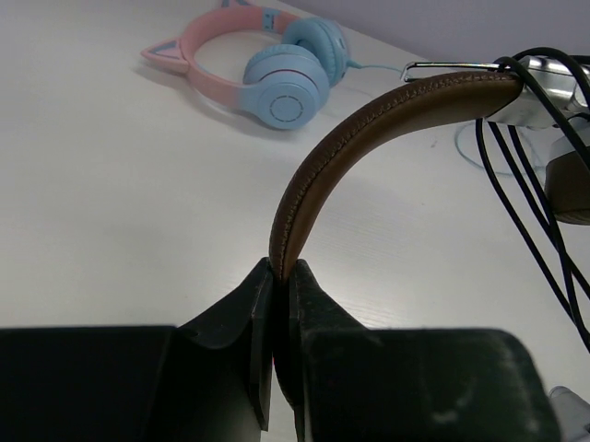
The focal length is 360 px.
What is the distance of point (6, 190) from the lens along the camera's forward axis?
28.6 centimetres

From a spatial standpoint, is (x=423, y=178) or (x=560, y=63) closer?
(x=560, y=63)

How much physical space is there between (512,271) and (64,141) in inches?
18.61

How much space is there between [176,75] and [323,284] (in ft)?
0.916

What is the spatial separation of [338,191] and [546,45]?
0.427 metres

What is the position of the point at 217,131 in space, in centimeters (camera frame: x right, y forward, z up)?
(-8.4, 37.6, 9.9)

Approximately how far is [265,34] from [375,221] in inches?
11.32

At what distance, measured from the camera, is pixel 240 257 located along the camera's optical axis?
31.6 cm

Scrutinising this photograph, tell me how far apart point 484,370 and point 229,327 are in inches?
2.27

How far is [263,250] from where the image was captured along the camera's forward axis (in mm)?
326

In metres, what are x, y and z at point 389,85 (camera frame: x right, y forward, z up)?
(0.129, 0.504, 0.198)

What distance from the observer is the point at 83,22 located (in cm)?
39.5

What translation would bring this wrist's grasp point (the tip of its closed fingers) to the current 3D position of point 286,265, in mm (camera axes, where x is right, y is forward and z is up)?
(2, -27, 3)

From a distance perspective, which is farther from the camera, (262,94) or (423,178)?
(423,178)

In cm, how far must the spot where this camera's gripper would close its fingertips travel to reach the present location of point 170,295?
16.9

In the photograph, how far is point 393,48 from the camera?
553mm

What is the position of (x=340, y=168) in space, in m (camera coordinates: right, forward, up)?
(0.014, 0.118, 0.019)

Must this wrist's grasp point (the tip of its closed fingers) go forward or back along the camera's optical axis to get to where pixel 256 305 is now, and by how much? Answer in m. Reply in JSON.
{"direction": "back", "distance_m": 0.055}

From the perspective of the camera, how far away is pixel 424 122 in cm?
12.0

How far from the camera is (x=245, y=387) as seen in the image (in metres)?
0.065

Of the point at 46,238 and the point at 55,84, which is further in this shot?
the point at 55,84

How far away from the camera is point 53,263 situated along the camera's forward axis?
0.270 metres

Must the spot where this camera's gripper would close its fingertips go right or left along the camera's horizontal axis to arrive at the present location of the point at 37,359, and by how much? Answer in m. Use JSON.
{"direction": "left", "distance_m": 0.018}

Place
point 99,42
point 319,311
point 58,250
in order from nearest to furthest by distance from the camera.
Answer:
point 319,311 < point 58,250 < point 99,42

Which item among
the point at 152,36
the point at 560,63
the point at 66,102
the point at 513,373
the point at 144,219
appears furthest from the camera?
the point at 152,36

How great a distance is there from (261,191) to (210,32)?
22.5cm

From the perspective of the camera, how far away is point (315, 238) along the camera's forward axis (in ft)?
1.139
